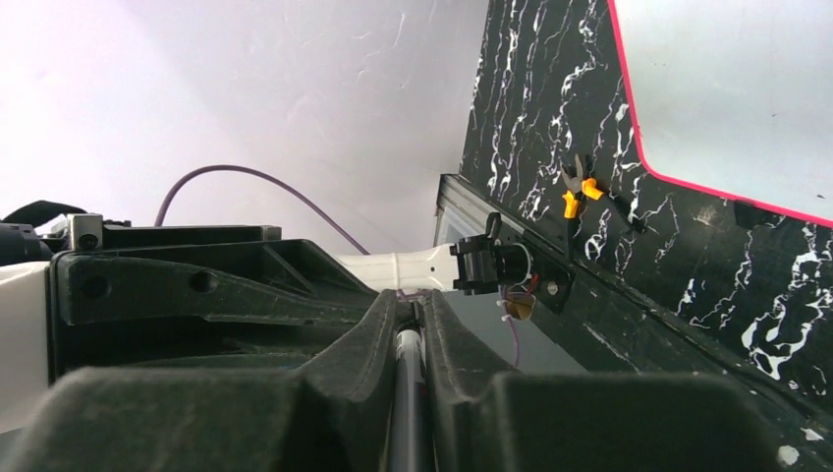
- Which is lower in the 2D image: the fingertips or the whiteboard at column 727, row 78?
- The fingertips.
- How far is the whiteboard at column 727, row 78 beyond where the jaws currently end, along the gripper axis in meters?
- 0.209 meters.
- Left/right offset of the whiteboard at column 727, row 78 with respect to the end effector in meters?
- Right 0.242 meters.
